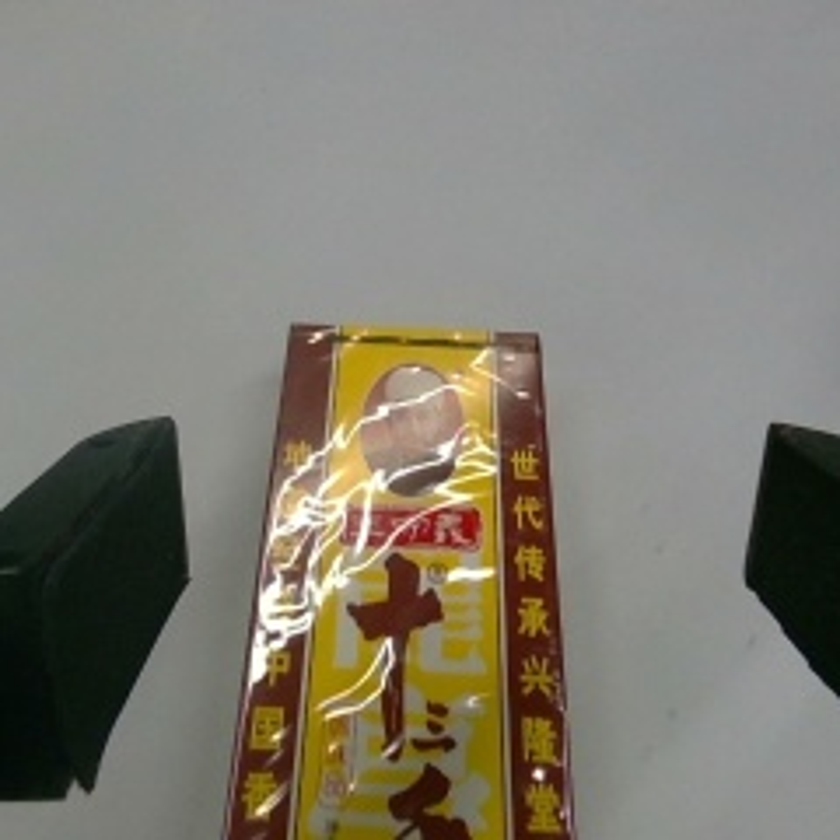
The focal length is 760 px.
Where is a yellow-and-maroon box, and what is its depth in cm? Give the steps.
Location: (404, 694)
Edges: (260, 582), (554, 582)
Apparent size = 554 - 260 = 294 px
Physical size: about 5.6 cm
Distance from the camera = focal length * physical size / apparent size = 760 * 5.6 / 294 = 14.5 cm
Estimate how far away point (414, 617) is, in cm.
14.1
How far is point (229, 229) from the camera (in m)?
0.221
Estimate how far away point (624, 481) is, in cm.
18.3
